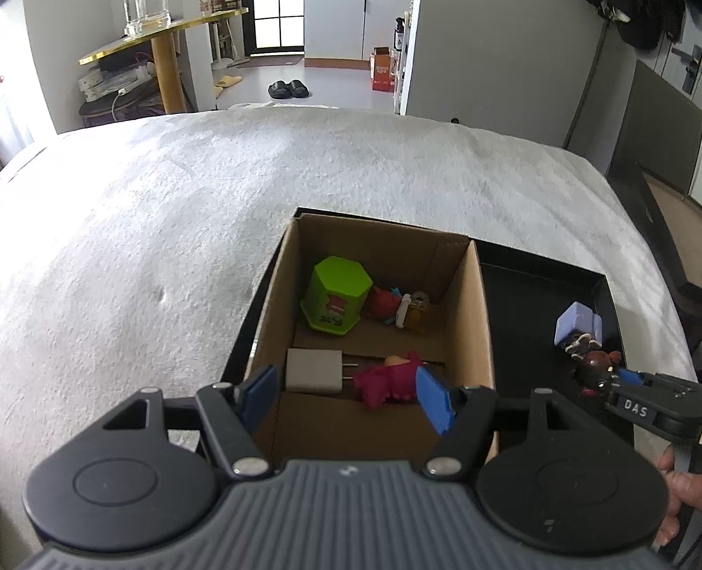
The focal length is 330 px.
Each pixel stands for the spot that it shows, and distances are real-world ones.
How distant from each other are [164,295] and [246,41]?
3.31m

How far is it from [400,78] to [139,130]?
1.47 m

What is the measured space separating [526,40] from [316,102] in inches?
49.55

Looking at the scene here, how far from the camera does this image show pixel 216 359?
287 millimetres

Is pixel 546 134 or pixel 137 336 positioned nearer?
pixel 137 336

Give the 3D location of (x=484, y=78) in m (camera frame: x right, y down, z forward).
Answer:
(0.641, -0.995, 1.257)

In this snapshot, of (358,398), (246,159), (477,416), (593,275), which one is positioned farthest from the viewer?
(246,159)

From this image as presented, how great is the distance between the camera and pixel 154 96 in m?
1.08

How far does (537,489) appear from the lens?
4.6cm

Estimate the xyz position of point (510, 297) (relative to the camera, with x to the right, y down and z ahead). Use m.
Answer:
(0.185, 0.014, 0.349)

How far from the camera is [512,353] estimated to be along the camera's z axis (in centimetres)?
30.6

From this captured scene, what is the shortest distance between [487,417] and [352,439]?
7.35 inches

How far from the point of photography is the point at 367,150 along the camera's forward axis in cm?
55.1

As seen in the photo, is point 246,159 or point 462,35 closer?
point 246,159

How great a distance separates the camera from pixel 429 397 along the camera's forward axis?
4.49 inches

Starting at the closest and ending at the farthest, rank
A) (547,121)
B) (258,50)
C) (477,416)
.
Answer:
(477,416)
(547,121)
(258,50)

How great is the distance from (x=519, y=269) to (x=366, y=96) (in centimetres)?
192.9

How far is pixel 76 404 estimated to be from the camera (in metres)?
0.24

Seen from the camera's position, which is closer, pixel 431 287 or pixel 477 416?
pixel 477 416

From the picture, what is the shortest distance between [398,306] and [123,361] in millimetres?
288

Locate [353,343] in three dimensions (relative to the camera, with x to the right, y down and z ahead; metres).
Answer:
(0.003, 0.052, 0.292)

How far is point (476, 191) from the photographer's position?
1.616 feet

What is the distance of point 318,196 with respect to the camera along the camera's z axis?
0.45 meters
